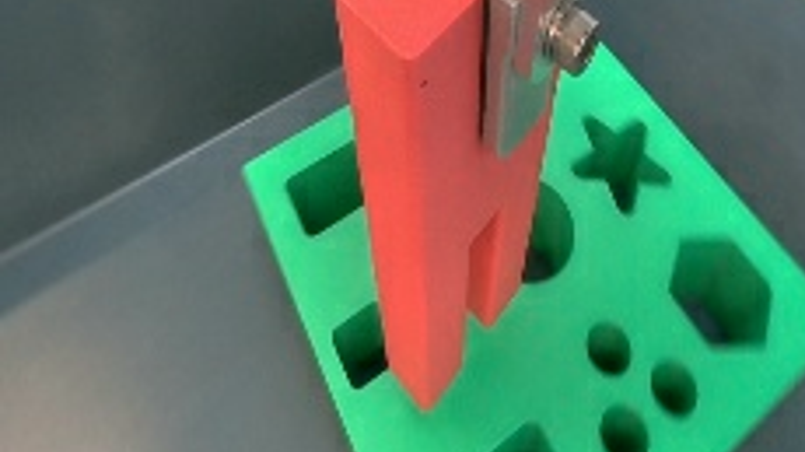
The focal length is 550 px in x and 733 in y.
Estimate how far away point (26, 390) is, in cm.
29.9
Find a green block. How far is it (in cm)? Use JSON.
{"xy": [656, 320], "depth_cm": 27.0}
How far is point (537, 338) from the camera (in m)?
0.27
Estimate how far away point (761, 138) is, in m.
0.35
